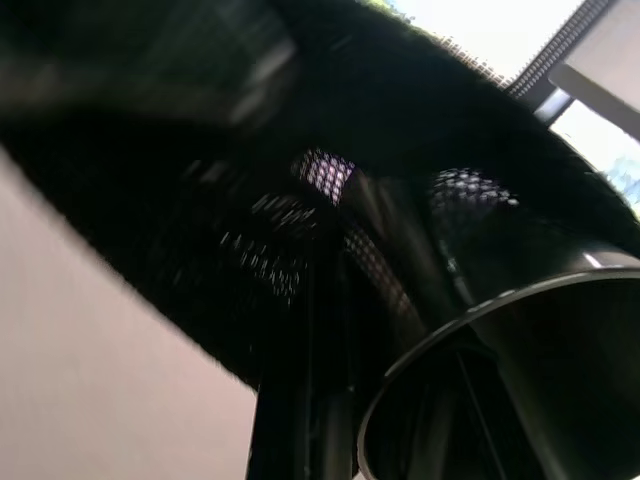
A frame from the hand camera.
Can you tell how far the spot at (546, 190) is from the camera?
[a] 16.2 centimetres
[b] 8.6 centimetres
[b]

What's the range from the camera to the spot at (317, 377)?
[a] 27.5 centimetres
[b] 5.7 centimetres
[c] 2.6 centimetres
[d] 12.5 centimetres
[b]

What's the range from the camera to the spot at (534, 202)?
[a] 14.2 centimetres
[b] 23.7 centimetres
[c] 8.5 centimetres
[c]

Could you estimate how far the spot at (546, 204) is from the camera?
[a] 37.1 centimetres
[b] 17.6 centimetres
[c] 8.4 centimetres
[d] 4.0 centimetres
[c]

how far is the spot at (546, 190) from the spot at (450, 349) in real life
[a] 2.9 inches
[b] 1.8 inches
[b]

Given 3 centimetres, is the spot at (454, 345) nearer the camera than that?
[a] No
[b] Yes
[a]

